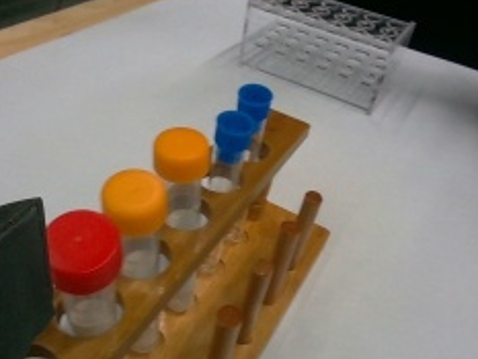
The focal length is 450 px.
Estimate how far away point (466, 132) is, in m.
0.44
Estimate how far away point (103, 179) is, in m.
0.33
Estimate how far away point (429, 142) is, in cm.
42.0
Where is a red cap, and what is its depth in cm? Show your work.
Location: (85, 253)
Endpoints: (80, 209), (90, 293)
Size in the image = sqrt((90 - 80)**2 + (293 - 209)**2) = 85 px
Real size ~ 2.3 cm
Depth = focal length * real size / size in the image = 450 * 2.3 / 85 = 12.2 cm
